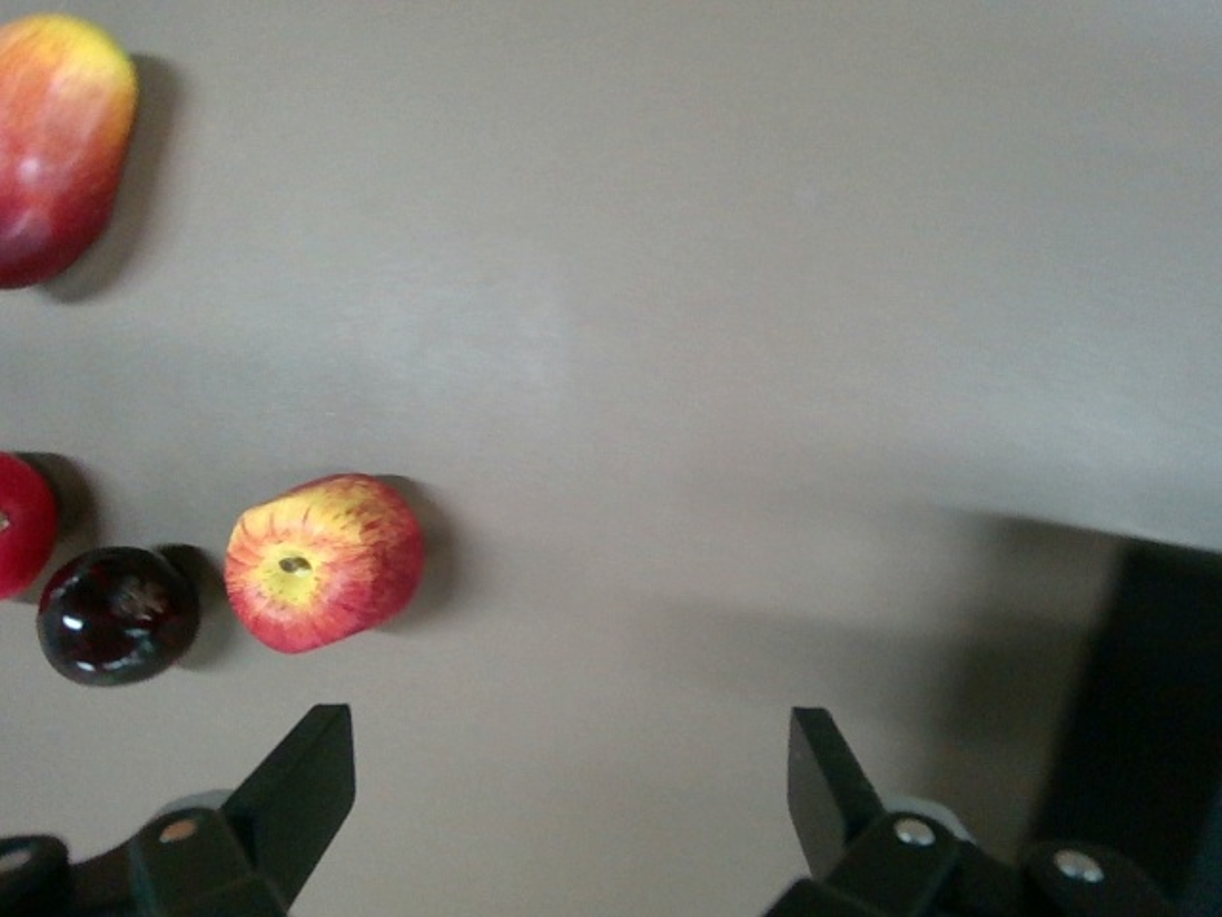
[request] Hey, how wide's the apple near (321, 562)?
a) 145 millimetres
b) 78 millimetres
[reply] b
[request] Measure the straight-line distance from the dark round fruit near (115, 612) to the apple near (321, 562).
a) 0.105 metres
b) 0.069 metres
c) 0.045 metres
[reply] a
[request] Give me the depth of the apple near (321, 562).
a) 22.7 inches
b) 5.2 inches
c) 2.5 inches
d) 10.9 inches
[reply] d
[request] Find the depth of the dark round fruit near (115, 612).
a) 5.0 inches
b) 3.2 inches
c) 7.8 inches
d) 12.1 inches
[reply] d
